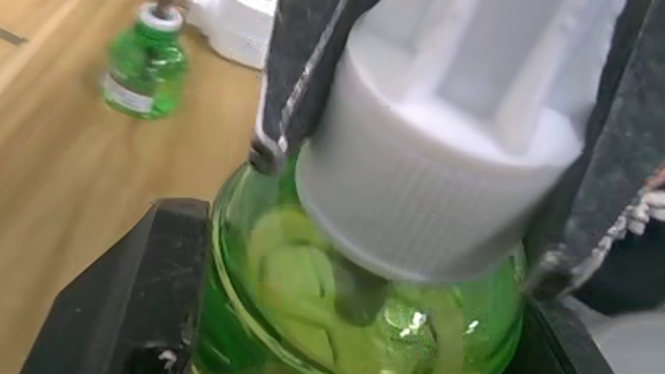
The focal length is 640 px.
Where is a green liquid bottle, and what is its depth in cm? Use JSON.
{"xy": [293, 352], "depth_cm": 7.0}
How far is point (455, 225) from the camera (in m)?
0.060
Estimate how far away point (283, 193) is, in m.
0.071
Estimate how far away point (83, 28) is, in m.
0.402
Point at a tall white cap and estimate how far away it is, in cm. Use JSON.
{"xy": [466, 85], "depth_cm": 5.6}
